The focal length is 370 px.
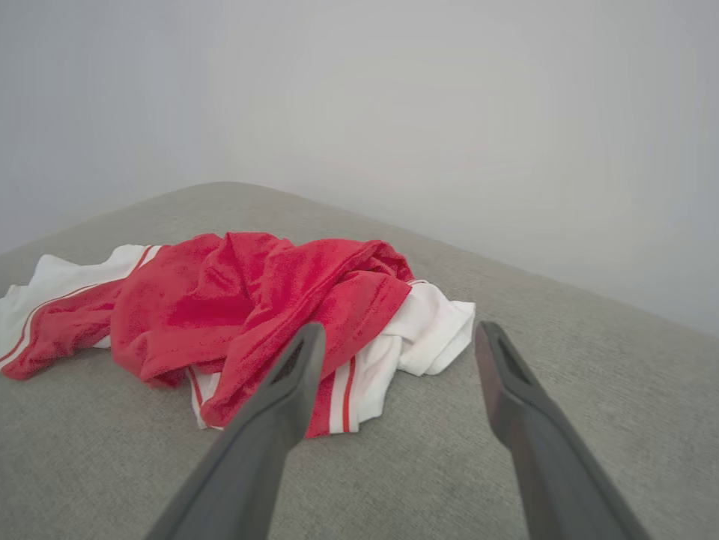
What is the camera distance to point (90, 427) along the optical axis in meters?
0.240

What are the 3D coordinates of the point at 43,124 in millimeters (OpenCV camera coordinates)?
(-650, -299, 795)

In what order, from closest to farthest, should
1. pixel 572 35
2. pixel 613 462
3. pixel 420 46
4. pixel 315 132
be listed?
1. pixel 613 462
2. pixel 572 35
3. pixel 420 46
4. pixel 315 132

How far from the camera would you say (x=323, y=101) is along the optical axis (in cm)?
60.3

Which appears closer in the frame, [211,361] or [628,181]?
[211,361]

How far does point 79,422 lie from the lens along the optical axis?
0.244 metres

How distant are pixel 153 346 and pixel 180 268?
0.072 m

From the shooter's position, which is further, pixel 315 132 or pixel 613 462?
pixel 315 132

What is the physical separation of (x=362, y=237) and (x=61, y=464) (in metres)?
0.303

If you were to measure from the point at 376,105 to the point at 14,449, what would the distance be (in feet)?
1.726

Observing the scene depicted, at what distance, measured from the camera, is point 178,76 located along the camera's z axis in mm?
768

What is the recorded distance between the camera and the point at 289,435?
85 millimetres

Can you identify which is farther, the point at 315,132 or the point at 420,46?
the point at 315,132

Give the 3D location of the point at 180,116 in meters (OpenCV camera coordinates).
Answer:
(-0.371, -0.320, 0.800)

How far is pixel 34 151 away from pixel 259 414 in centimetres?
101.1

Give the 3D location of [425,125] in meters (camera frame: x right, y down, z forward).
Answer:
(0.093, -0.203, 0.515)

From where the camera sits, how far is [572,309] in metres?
0.311

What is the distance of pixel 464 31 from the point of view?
0.430 meters

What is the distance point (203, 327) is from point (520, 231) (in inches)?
16.50

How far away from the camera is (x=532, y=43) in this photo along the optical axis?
0.395 metres

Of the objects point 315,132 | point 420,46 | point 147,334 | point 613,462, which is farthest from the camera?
point 315,132

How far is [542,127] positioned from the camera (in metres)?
0.427

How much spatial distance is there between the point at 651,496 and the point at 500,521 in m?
0.085
